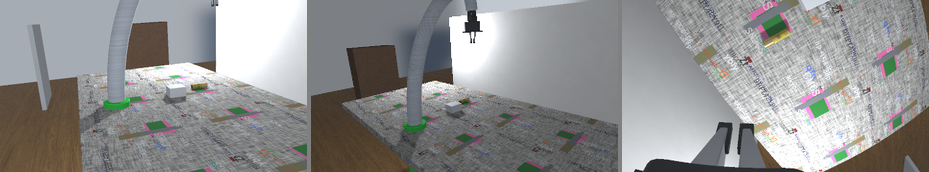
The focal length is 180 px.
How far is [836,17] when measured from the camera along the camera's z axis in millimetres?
396

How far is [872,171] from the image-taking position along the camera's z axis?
6.844 feet

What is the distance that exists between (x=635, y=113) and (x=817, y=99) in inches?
19.27

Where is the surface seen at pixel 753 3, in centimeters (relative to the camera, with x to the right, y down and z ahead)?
(-4.6, -18.4, 36.6)

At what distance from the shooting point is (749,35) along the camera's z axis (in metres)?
0.397

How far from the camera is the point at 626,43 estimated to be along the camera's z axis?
1.342 feet

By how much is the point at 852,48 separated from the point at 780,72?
19.8cm

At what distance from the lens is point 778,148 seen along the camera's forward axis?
55.9 cm

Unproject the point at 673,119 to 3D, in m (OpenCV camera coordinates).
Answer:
(-0.315, 0.107, 0.486)

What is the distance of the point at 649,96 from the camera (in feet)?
1.410

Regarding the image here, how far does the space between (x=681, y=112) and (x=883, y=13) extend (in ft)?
2.252

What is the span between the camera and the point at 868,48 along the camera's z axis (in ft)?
1.439

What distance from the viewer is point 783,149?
56.3 centimetres

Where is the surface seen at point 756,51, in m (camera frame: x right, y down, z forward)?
(-0.043, -0.081, 0.416)

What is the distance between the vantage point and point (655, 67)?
510 millimetres

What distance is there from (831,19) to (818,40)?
0.201 feet
